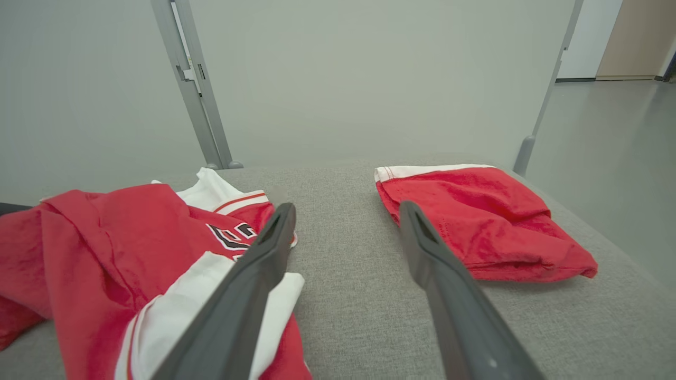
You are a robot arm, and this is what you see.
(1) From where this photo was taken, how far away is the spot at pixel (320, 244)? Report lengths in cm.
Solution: Roughly 26.8 cm.
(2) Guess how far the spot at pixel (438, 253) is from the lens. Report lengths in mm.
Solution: 80 mm.
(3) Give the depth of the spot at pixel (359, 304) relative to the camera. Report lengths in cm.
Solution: Roughly 21.3 cm from the viewpoint.
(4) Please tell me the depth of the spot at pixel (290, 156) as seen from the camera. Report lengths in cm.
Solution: 77.9 cm or so.
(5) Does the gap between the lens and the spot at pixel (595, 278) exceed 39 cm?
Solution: no
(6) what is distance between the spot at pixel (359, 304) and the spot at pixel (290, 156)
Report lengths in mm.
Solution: roughly 618 mm
